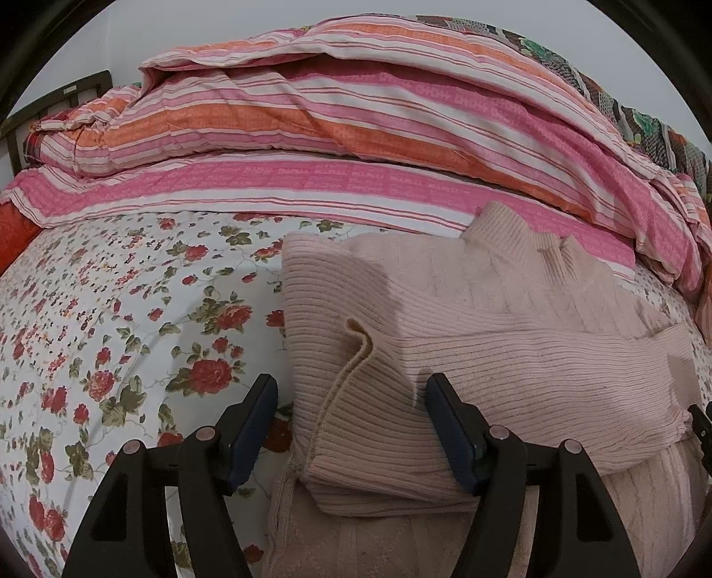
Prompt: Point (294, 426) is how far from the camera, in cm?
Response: ~10.0 cm

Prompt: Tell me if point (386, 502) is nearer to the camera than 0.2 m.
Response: Yes

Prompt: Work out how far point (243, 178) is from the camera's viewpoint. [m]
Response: ~0.254 m

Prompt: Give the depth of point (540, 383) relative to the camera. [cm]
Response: ~11.0 cm

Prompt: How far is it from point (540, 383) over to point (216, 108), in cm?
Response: ~38.6 cm

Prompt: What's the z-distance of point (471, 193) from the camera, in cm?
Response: ~25.2 cm

